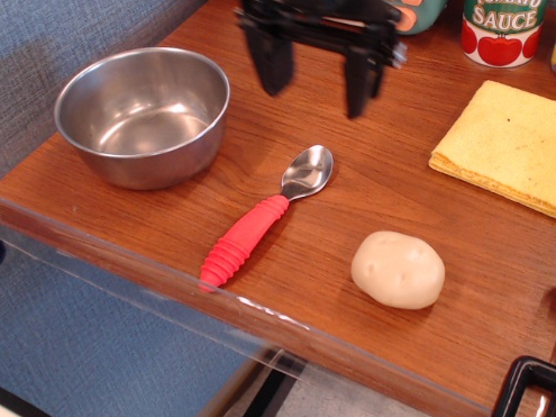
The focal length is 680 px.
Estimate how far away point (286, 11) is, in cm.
38.7
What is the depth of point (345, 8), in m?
0.346
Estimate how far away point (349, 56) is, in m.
0.353
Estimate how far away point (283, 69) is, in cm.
40.4
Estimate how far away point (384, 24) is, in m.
0.339
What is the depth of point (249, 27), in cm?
37.4
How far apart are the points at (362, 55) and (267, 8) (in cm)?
6.6
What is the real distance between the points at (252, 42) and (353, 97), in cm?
6.5
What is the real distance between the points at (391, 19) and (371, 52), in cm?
2.0
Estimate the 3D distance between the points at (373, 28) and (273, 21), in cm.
6.0
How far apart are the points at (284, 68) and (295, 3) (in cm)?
6.0
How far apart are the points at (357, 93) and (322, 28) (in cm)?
4.0
